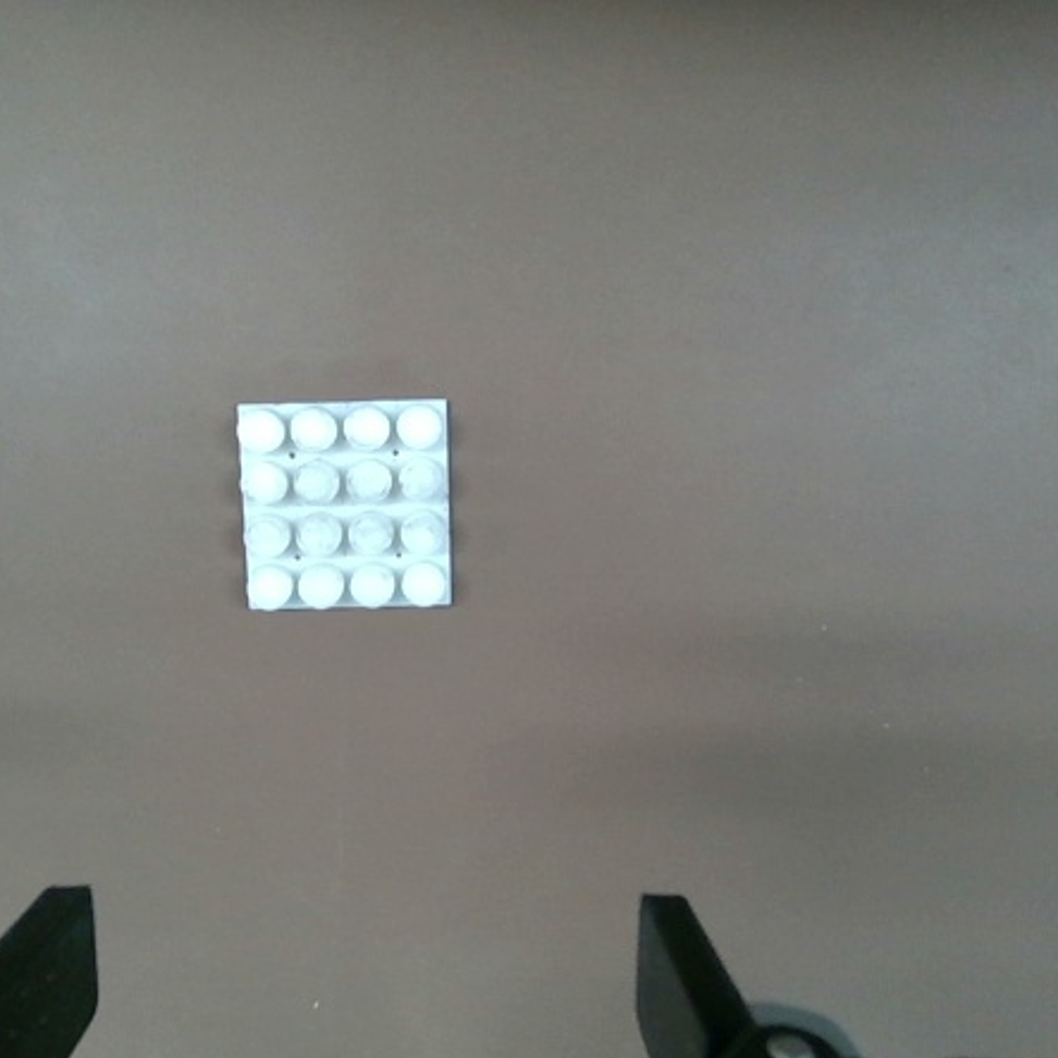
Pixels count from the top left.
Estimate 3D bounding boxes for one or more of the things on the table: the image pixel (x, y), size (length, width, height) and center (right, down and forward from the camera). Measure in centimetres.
- white lego brick: [347, 502]; [12.8, 12.6, 1.6]; [-11.2, -1.3, 56.2] cm

